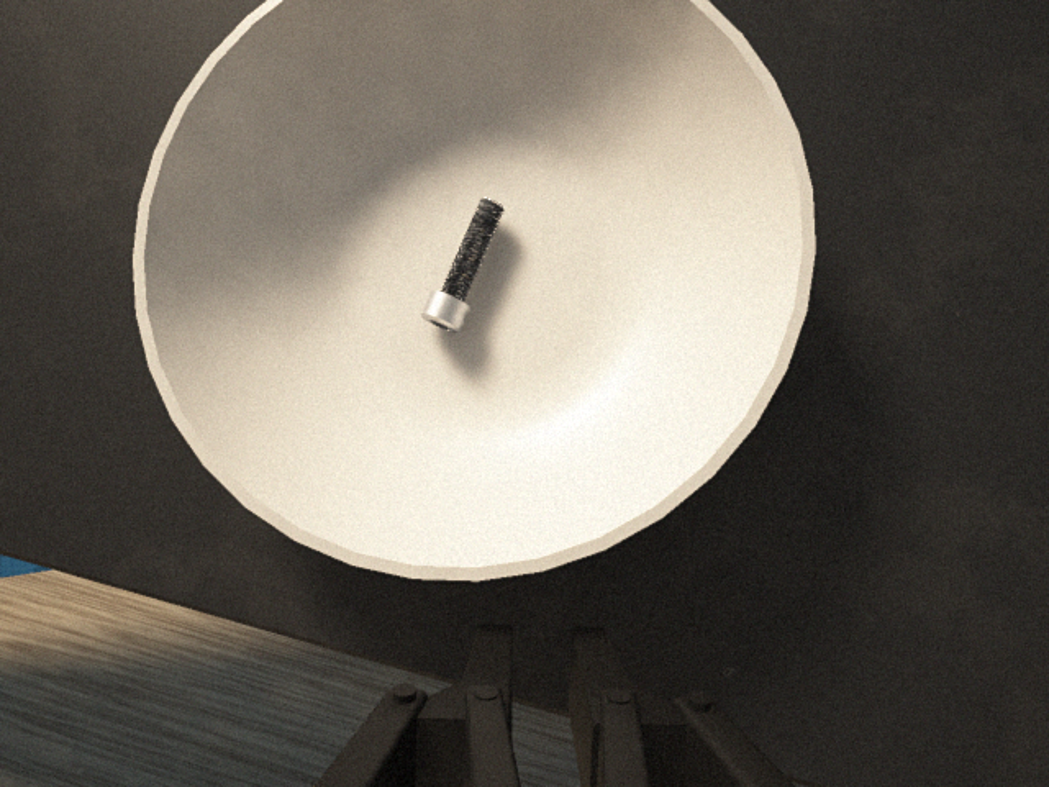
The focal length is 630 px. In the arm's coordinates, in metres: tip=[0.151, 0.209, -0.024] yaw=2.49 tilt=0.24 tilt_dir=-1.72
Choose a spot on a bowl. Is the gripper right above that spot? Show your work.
Bowl: at (569, 297)
Where the gripper would land: (545, 645)
Offset right in the image ≈ 0.004 m
Offset up in the image ≈ 0.099 m
Image right, in the arm's axes = (cos(yaw), sin(yaw)) = (cos(2.49), sin(2.49)) = (-0.795, 0.606)
Image up, in the arm's axes = (-sin(yaw), cos(yaw)) = (-0.606, -0.795)
Move = offset right * image right + offset up * image up = 0.004 * (-0.795, 0.606) + 0.099 * (-0.606, -0.795) = (-0.063, -0.076) m
Goal = tip + move = (0.151, 0.209) + (-0.063, -0.076) = (0.088, 0.133) m
Length of the move = sqrt((-0.063)^2 + (-0.076)^2) = 0.099 m
Lined up (within 0.02 m)? 0.099 >= 0.02, so no
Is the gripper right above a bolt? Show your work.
Bolt: at (463, 269)
Where the gripper would land: (545, 645)
Offset right in the image ≈ -0.026 m
Offset up in the image ≈ 0.105 m
Image right, in the arm's axes = (cos(yaw), sin(yaw)) = (cos(2.49), sin(2.49)) = (-0.795, 0.606)
Image up, in the arm's axes = (-sin(yaw), cos(yaw)) = (-0.606, -0.795)
Move = offset right * image right + offset up * image up = -0.026 * (-0.795, 0.606) + 0.105 * (-0.606, -0.795) = (-0.043, -0.099) m
Goal = tip + move = (0.151, 0.209) + (-0.043, -0.099) = (0.108, 0.110) m
Length of the move = sqrt((-0.043)^2 + (-0.099)^2) = 0.108 m
Lined up (within 0.02 m)? 0.108 >= 0.02, so no
